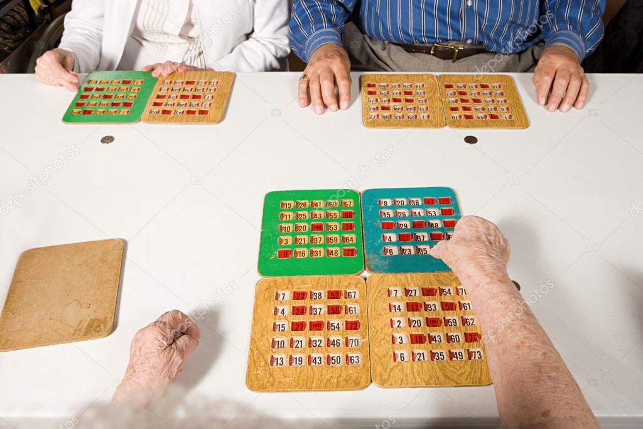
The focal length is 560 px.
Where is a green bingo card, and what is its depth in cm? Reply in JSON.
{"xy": [311, 233], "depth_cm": 99.9}
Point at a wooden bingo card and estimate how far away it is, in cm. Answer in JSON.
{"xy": [309, 335], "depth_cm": 88.1}
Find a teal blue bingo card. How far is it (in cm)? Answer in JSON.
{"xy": [406, 228], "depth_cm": 100.0}
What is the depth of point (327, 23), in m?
1.414
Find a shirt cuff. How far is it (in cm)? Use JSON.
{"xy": [568, 43], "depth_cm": 132.3}
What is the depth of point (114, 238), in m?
1.007
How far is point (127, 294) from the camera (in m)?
0.944
